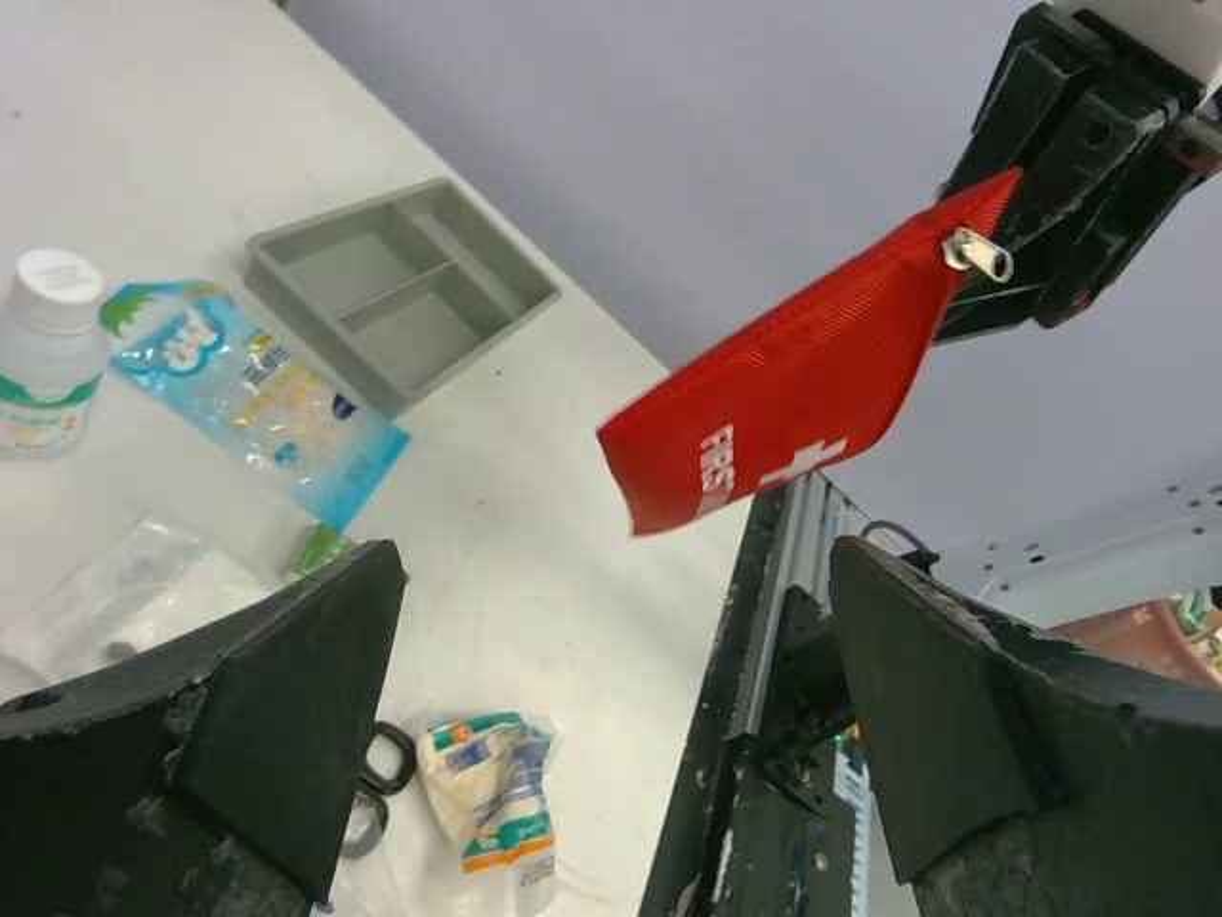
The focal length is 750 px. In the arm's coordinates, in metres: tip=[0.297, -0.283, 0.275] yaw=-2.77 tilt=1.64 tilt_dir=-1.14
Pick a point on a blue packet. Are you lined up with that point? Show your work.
Blue packet: at (258, 402)
Spot straight below the gripper: (243, 877)
Offset right in the image ≈ -0.075 m (measured parallel to the ground, though from here the point appears right of the landing spot)
Offset up in the image ≈ 0.229 m
Image right, in the arm's axes = (cos(yaw), sin(yaw)) = (cos(-2.77), sin(-2.77)) = (-0.932, -0.363)
Image up, in the arm's axes = (-sin(yaw), cos(yaw)) = (0.363, -0.932)
Move = offset right × image right + offset up × image up = -0.075 × (-0.932, -0.363) + 0.229 × (0.363, -0.932) = (0.153, -0.186) m
Target = tip + move = (0.297, -0.283) + (0.153, -0.186) = (0.450, -0.469) m
Length of the move = √(0.153² + (-0.186)²) = 0.241 m
Lined up (within 0.02 m)? 0.241 ≥ 0.02, so no
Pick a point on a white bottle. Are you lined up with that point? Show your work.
White bottle: at (42, 325)
Spot straight below the gripper: (243, 877)
Offset right in the image ≈ -0.155 m
Offset up in the image ≈ 0.152 m
Image right, in the arm's axes = (cos(yaw), sin(yaw)) = (cos(-2.77), sin(-2.77)) = (-0.932, -0.363)
Image up, in the arm's axes = (-sin(yaw), cos(yaw)) = (0.363, -0.932)
Move = offset right × image right + offset up × image up = -0.155 × (-0.932, -0.363) + 0.152 × (0.363, -0.932) = (0.200, -0.085) m
Target = tip + move = (0.297, -0.283) + (0.200, -0.085) = (0.497, -0.368) m
Length of the move = √(0.200² + (-0.085)²) = 0.217 m
Lined up (within 0.02 m)? 0.217 ≥ 0.02, so no
